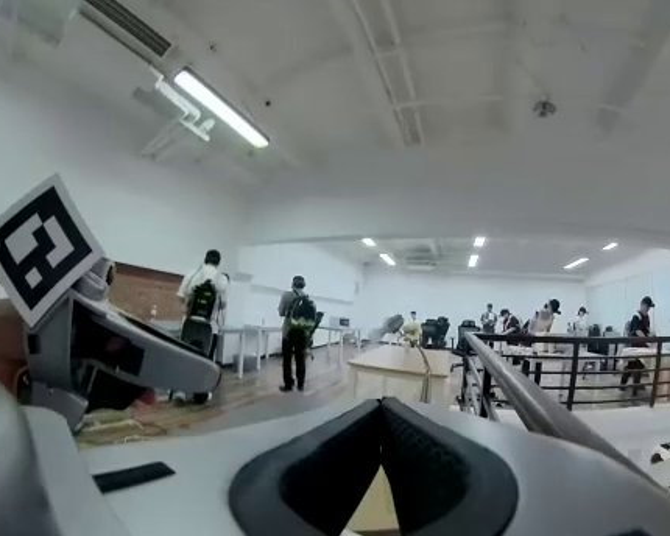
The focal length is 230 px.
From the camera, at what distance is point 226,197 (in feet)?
12.335

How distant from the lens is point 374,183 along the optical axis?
2.976 meters

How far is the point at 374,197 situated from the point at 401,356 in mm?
1967

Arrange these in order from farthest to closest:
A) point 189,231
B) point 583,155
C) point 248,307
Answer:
point 248,307 > point 189,231 > point 583,155

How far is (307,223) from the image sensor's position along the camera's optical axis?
338.0 cm

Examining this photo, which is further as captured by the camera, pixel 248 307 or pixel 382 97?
pixel 248 307

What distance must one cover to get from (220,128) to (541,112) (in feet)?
11.460

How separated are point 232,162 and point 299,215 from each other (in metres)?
1.407

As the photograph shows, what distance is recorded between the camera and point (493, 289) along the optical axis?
14.155 feet

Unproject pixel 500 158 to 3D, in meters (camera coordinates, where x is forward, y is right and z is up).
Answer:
(2.232, 1.909, 1.366)

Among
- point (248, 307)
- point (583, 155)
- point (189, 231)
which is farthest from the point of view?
point (248, 307)

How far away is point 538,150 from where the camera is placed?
2014 millimetres

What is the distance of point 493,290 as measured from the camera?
14.137ft

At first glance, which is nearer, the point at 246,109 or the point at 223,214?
the point at 246,109

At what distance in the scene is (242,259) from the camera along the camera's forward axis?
13.243 feet

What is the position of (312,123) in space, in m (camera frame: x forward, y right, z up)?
(2.857, -0.344, 1.865)

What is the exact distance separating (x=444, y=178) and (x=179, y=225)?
361.4 centimetres

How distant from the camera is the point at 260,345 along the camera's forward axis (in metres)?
4.113

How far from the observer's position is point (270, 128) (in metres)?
2.891

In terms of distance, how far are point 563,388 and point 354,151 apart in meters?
4.080

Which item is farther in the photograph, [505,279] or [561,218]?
[505,279]

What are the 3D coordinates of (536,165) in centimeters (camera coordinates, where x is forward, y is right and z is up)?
(201.2, 228.0, 126.3)

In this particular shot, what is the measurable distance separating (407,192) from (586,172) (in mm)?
2253
